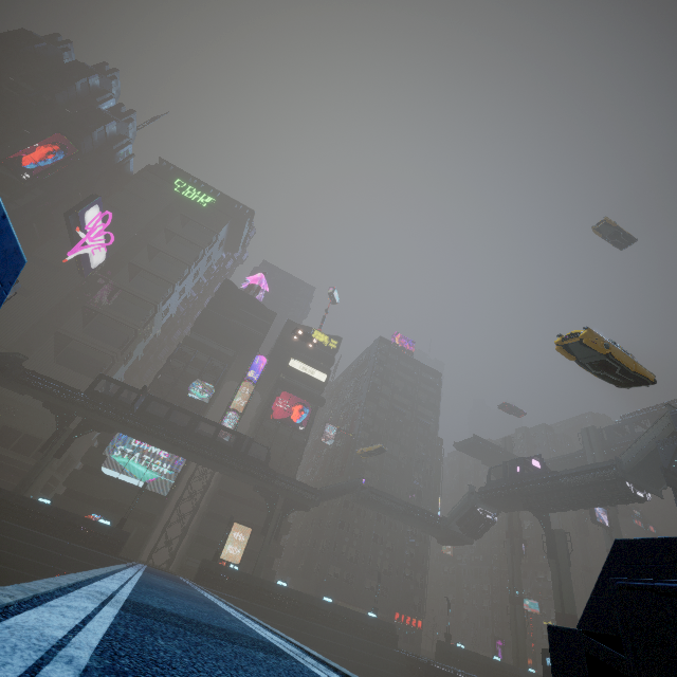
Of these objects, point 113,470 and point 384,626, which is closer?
point 384,626

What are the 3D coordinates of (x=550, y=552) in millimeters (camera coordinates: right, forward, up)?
(24142, 38531, -24383)

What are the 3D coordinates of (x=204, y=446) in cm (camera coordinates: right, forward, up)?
(-1578, 3991, -1278)

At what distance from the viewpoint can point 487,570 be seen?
261 ft

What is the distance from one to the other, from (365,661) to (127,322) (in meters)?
58.5

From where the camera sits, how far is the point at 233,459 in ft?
133

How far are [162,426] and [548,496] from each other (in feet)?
145

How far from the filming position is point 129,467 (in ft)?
145

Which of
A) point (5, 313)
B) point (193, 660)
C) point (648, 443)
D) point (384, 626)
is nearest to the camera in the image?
point (193, 660)

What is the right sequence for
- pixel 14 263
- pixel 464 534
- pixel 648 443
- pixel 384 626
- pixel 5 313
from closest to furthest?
1. pixel 14 263
2. pixel 648 443
3. pixel 384 626
4. pixel 464 534
5. pixel 5 313

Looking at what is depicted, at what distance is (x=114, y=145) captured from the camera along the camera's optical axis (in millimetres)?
76125

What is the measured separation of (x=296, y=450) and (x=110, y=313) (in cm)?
3934

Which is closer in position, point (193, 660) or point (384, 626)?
point (193, 660)

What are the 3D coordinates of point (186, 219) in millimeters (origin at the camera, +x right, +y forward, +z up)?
(-33997, 75812, 26653)

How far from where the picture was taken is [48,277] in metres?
56.5

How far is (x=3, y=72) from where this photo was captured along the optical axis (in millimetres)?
72312

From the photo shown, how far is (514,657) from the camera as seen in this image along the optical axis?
47281 mm

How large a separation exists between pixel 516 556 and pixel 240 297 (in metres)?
64.6

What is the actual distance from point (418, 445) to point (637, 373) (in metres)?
53.5

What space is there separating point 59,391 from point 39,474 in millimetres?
8644

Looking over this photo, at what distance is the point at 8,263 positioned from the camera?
7.69ft

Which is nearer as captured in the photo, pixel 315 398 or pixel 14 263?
pixel 14 263

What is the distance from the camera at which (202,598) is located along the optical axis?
1230cm
